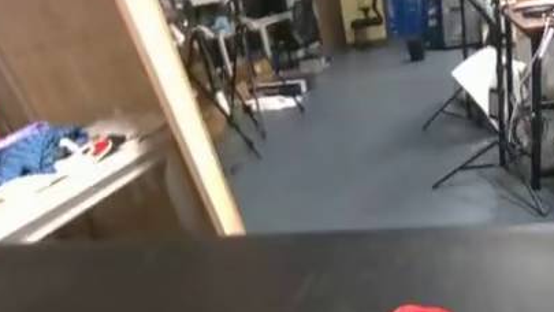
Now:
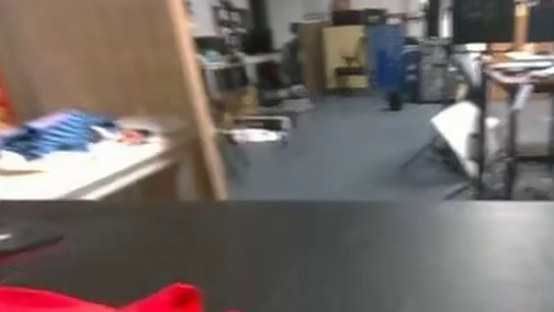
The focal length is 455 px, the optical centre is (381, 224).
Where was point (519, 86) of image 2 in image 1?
[542, 31]
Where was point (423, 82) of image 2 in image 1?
[444, 27]
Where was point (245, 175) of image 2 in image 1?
[261, 149]
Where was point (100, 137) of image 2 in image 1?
[67, 152]
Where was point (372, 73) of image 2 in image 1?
[391, 21]
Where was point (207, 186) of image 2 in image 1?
[195, 191]
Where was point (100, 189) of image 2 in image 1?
[67, 213]
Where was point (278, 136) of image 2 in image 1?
[295, 101]
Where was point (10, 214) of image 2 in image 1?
out of view
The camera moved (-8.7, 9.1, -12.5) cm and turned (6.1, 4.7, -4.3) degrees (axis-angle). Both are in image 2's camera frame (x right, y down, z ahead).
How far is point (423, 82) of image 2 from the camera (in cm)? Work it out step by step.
Match in image 1: (444, 27)
Lens distortion: small
Without the rotation = (444, 27) rotated by (-6.1, -4.7, 4.3) degrees = (417, 87)
Disparity in x = 417 - 423 = -6 px, too small to triangulate
Estimated depth ≈ 601.0 cm
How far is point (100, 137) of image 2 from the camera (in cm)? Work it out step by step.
Match in image 1: (67, 152)
Lens distortion: small
Without the rotation = (67, 152) rotated by (-6.1, -4.7, 4.3) degrees = (19, 172)
Disparity in x = 19 - 100 = -81 px
Pixels from centre = 19 - 381 = -362 px
Depth = (focal length · move right - pixels from centre · move ahead) / disparity = (455 · (-8.7) - (-362) · (-12.5)) / (-81) = (-3958.5 - 4525) / (-81) = -8483.5 / (-81) = 104.7 cm
